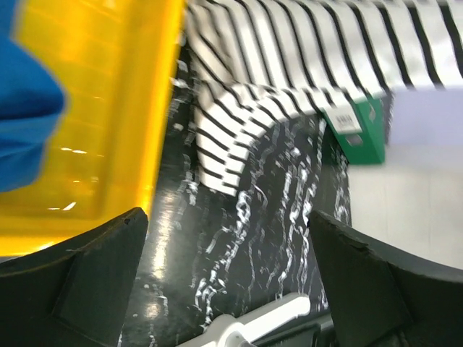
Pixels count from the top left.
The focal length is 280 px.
To sit in the horizontal centre of the image, should the yellow tray at pixel (110, 50) move right or left? Answer in JSON.
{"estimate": "right"}
Do the jaws appear to the right of the blue cloth at pixel (31, 97)? Answer in JSON.
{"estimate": true}
right or left: where does the yellow tray at pixel (110, 50) have to go to get to the striped garment at pixel (275, 61)? Answer in JSON.
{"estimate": "right"}
If the blue cloth at pixel (31, 97) were pushed to the striped garment at pixel (275, 61), would it move closer to the viewer or farther from the viewer? Answer in JSON.
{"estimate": "farther"}
If the gripper were moved 10 in forward, would its fingertips stop short of the yellow tray at pixel (110, 50)? Answer in JSON.
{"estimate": false}
